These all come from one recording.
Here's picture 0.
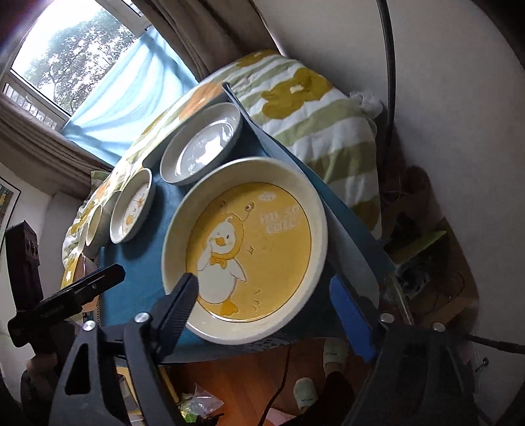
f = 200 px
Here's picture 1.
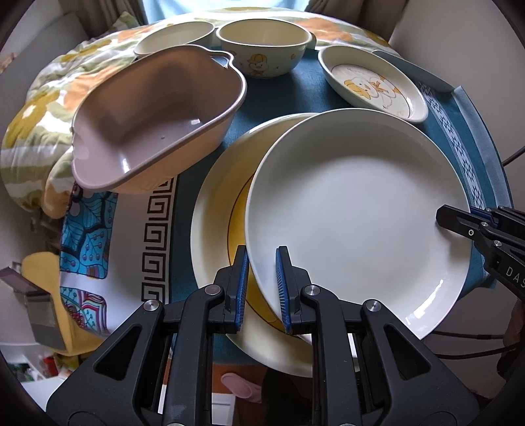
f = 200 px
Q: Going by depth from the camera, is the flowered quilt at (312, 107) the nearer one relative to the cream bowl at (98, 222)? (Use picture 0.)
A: No.
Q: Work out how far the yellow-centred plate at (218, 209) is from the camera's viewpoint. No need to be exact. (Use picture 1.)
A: About 0.14 meters.
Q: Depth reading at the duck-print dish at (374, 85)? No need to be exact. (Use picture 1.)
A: About 0.24 meters.
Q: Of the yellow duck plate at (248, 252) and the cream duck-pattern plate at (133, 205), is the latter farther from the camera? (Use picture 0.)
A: Yes.
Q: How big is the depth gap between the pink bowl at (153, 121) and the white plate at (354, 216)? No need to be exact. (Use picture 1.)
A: About 0.05 meters.
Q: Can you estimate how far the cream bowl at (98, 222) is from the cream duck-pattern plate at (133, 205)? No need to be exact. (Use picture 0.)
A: About 0.10 meters.
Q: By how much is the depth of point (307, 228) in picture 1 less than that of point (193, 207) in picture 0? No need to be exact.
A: 0.12 meters.
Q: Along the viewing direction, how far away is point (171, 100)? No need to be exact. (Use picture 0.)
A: About 1.20 meters.
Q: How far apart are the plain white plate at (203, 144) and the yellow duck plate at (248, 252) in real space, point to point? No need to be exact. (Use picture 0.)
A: About 0.24 meters.
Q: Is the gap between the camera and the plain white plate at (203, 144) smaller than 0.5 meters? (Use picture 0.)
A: Yes.
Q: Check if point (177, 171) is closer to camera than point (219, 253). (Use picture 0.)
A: No.
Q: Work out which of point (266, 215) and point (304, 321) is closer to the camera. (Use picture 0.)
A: Point (304, 321).
